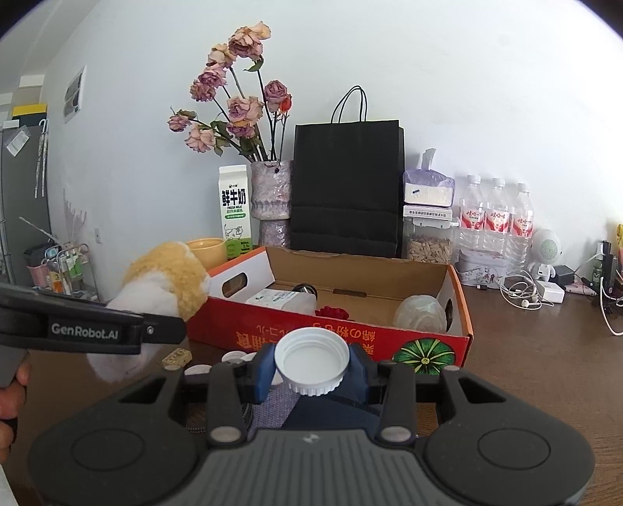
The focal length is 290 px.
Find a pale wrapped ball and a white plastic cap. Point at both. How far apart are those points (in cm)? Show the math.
Pale wrapped ball: pixel (421, 313), depth ~ 30.5 cm
White plastic cap: pixel (312, 360), depth ~ 12.4 cm
Difference in the image plane ~ 12.1 cm
Depth difference = 30.5 - 12.4 = 18.1 cm
Total distance = sqrt(difference in the image plane**2 + depth difference**2) = sqrt(12.1**2 + 18.1**2) = 21.8 cm
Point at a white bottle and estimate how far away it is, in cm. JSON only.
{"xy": [284, 300], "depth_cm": 36.5}
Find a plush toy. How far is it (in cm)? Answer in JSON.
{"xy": [168, 284], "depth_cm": 18.1}
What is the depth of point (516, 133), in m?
0.493
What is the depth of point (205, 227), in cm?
95.7
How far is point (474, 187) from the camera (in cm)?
56.5
